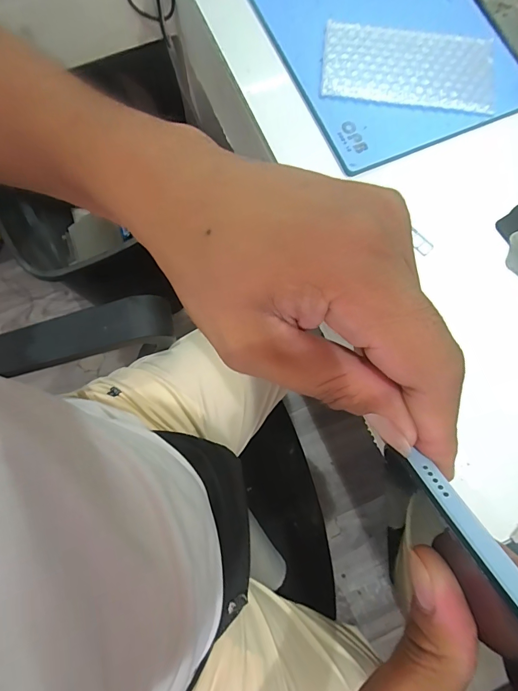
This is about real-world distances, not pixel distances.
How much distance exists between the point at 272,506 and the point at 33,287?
979 millimetres

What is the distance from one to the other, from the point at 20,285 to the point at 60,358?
85.6 cm

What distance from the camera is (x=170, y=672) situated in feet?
0.85

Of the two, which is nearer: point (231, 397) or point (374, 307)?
point (374, 307)

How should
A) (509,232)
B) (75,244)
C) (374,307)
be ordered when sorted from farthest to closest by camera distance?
(75,244)
(509,232)
(374,307)

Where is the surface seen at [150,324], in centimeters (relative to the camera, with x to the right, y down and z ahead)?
(-13.1, -2.5, 45.1)

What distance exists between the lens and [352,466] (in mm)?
1040

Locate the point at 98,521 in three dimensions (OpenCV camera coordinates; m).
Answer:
(-0.095, 0.105, 0.224)

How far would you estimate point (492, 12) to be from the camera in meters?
0.39

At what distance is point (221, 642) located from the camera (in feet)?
1.34

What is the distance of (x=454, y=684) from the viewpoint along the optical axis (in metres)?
0.12

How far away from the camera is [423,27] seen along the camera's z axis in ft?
1.24

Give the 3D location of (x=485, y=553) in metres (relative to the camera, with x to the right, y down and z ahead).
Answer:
(0.064, 0.059, 0.107)

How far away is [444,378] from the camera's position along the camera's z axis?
0.361ft

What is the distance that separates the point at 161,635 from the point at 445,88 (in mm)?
517

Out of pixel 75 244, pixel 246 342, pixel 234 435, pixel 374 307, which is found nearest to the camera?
pixel 374 307

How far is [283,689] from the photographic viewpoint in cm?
41.9

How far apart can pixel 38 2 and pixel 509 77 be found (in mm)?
520

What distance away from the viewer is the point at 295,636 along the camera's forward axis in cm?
46.3

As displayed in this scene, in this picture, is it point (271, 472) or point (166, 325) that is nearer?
point (166, 325)

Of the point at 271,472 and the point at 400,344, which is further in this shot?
the point at 271,472

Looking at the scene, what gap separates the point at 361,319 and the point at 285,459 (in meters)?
0.53

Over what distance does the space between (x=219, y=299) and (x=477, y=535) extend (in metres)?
0.10
